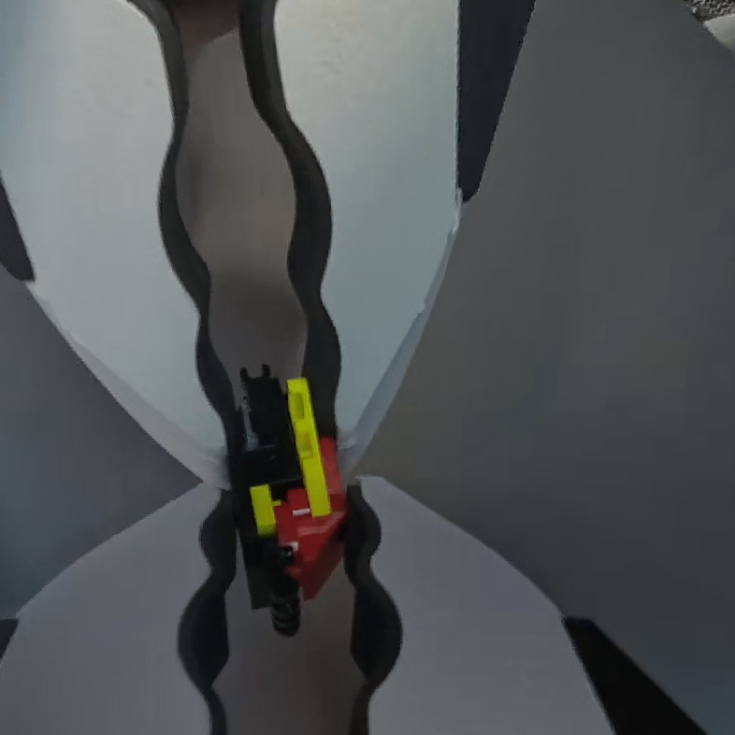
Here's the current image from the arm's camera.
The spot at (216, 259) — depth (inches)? Roughly 8.7 in from the viewpoint.
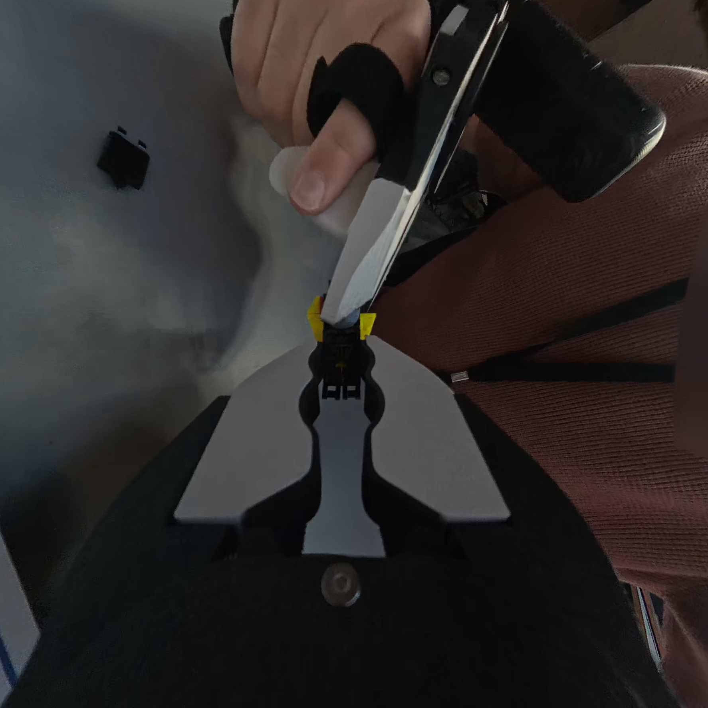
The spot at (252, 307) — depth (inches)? Roughly 7.1 in from the viewpoint.
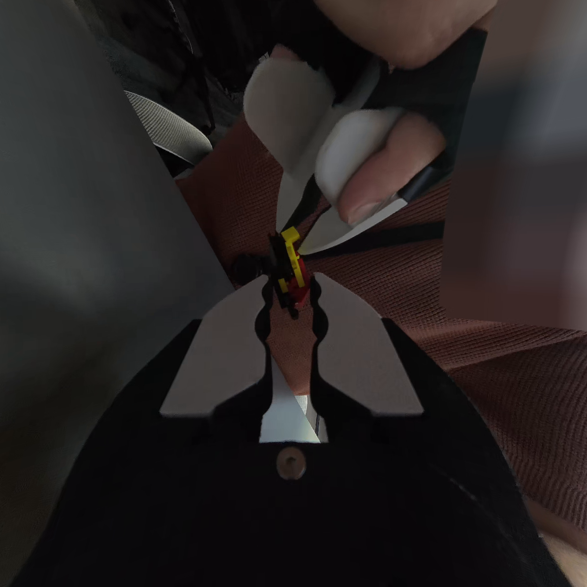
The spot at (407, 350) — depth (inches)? Roughly 3.2 in from the viewpoint.
